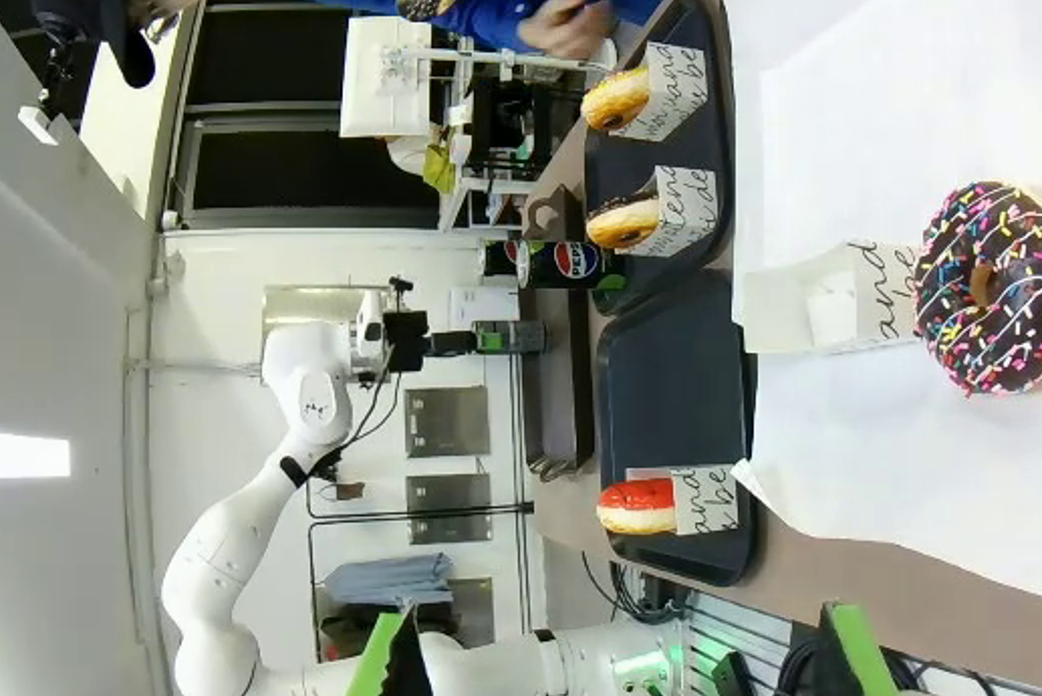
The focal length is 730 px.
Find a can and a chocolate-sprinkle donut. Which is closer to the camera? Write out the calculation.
Can: pixel (545, 263), depth: about 76.1 cm
Chocolate-sprinkle donut: pixel (1000, 271), depth: about 26.5 cm
Comparison: 26.5 < 76.1
Closer: chocolate-sprinkle donut
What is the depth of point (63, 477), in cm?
258.8
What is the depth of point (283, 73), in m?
3.76
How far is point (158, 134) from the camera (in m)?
3.24
